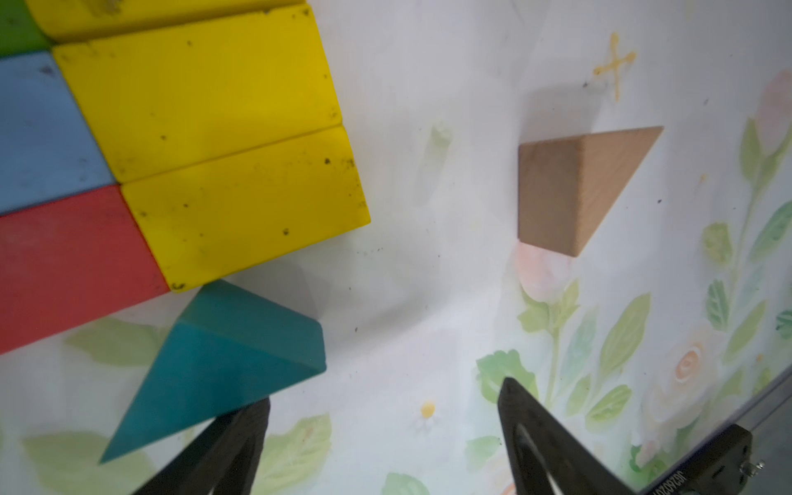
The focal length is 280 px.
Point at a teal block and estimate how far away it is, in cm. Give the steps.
Pixel: (243, 347)
Edges: (179, 317), (219, 415)
Apparent size = sqrt((219 - 179)**2 + (415 - 317)**2) = 106 px
Physical size ~ 2.7 cm
Distance from the camera = focal length * physical size / apparent size = 280 * 2.7 / 106 = 7.1 cm
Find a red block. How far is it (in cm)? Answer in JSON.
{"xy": [78, 265], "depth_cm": 7.2}
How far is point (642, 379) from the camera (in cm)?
18.4
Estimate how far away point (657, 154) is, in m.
0.148
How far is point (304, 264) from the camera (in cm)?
10.3
